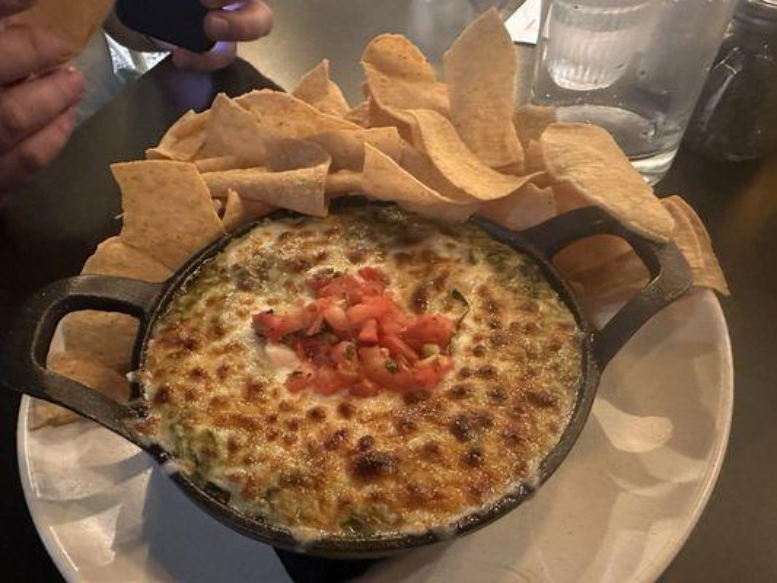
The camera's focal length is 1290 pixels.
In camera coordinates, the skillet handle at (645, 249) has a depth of 48.1 centimetres.
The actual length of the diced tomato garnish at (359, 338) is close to 7.1 centimetres.
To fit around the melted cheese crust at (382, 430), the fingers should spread 15.0 centimetres.
